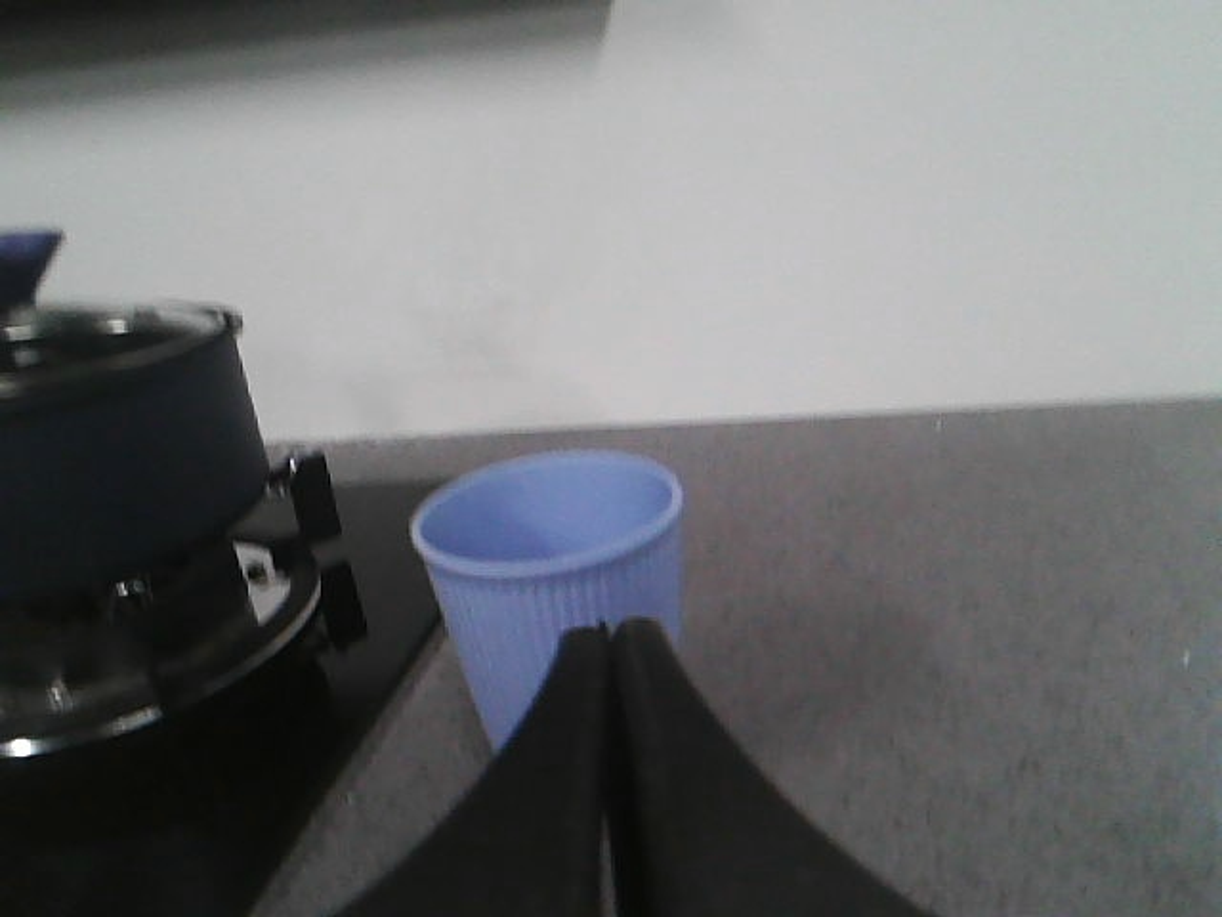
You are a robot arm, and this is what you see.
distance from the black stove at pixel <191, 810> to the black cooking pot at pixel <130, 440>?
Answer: About 13.4cm.
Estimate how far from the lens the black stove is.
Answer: About 32.5cm.
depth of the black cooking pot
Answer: About 34.9cm.
